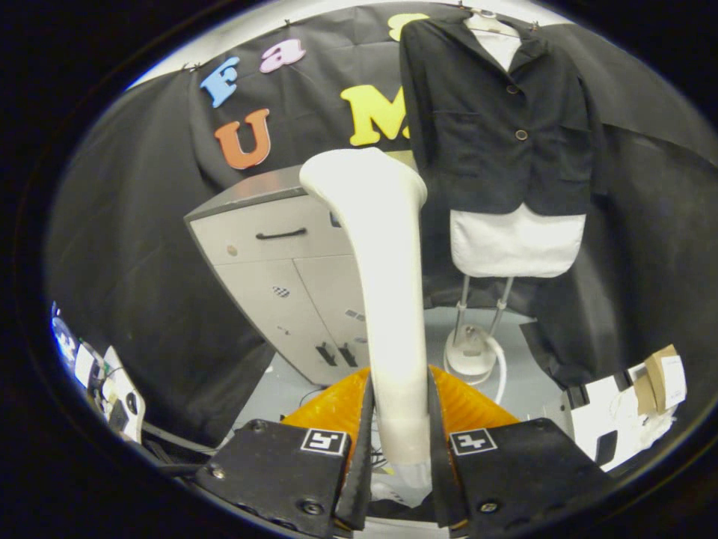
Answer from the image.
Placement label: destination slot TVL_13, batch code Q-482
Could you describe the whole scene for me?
A gripper with black and orange parts is holding a long, pale object upright in the middle of the view. Behind it are a light cabinet with a dark top, a dark garment hanging over a white board on a stand, and colourful letters on a black cloth backdrop. Some clutter sits near the left and right edges.
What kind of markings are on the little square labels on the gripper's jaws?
They have blocky black-and-white patterns, like coded tags.
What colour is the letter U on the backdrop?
Orange-red
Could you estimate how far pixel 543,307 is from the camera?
100.0 cm
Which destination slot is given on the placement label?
TVL_13
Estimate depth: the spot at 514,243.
43.6 cm
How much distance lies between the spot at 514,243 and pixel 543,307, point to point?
90.8 cm
